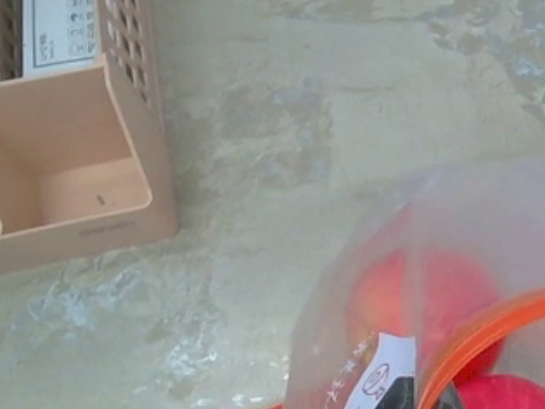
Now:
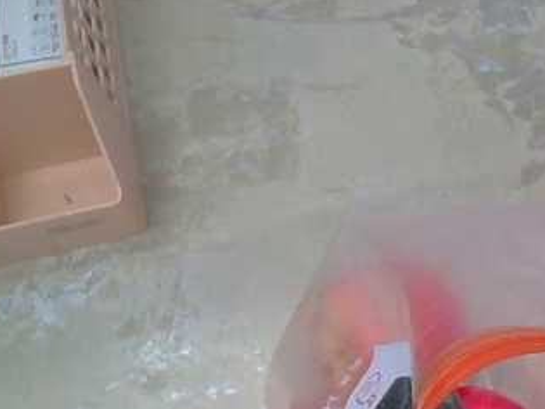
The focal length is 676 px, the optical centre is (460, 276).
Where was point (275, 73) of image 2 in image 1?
[309, 74]
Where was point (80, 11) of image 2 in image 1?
[115, 11]
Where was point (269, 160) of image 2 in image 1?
[300, 163]
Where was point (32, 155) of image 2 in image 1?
[65, 155]
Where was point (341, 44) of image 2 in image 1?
[377, 44]
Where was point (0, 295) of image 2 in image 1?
[33, 295]
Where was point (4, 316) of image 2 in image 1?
[35, 316]
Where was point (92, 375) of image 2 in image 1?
[120, 378]
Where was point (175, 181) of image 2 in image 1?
[206, 183]
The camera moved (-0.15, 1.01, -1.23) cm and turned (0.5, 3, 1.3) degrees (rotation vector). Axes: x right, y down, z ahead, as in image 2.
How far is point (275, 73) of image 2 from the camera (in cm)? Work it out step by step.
In image 1: (309, 74)
Lens distortion: small
With the camera's turn undone = (309, 74) rotated by (-0.5, -3, -1.3) degrees = (267, 82)
Parallax in y = 82 - 73 = 9 px, too small to triangulate
Estimated depth ≈ 46.5 cm
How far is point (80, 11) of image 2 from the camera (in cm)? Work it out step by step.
In image 1: (115, 11)
Lens distortion: too large to triangulate
Estimated depth ≈ 39.8 cm
